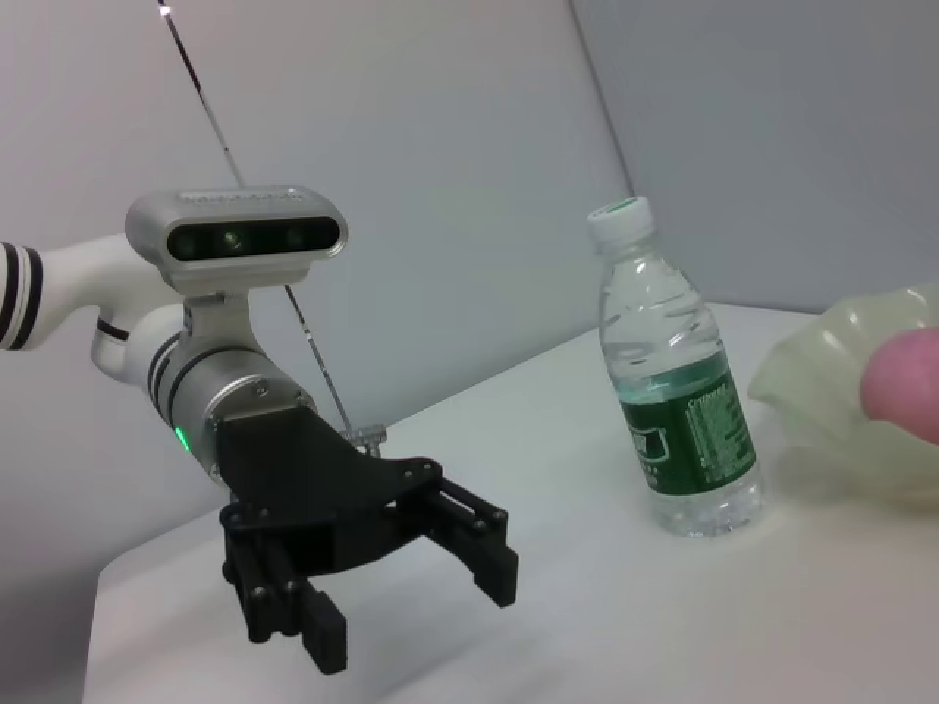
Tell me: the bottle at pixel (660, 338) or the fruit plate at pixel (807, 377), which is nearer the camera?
the bottle
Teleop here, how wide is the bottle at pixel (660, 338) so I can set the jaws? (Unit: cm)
around 5.7cm
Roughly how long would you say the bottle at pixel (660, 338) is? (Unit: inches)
around 7.1in
